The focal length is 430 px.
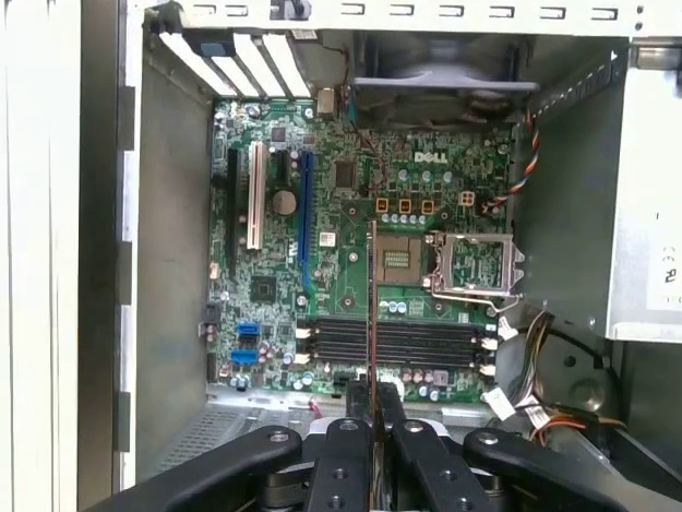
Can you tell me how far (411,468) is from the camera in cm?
9.5

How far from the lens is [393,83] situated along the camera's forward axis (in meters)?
0.210

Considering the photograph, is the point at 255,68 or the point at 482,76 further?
the point at 255,68

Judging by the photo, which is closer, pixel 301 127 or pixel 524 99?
pixel 524 99

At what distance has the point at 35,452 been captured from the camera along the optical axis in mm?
398

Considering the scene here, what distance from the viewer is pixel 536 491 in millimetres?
93

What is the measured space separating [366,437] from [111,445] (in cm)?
17.3

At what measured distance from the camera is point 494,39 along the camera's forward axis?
203 millimetres

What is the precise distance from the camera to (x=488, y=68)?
21.0 centimetres

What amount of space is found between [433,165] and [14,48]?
0.383 m

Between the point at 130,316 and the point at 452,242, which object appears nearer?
the point at 130,316

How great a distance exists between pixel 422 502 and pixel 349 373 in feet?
0.908

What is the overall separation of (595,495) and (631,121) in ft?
0.608

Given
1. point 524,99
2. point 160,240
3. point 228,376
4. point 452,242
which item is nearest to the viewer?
point 524,99

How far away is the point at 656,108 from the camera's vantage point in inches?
7.95

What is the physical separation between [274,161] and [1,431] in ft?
1.196

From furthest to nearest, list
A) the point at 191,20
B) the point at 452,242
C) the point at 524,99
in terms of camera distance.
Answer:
the point at 452,242, the point at 524,99, the point at 191,20

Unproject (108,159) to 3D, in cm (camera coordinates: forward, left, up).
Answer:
(20.9, 11.3, 4.7)

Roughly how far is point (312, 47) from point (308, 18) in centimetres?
5.6

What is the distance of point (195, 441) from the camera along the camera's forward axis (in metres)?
0.313

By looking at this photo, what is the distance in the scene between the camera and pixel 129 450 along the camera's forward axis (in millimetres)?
222

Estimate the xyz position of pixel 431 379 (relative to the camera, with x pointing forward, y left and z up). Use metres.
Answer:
(0.348, -0.073, -0.100)

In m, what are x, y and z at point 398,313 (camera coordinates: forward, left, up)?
(0.357, -0.048, -0.048)
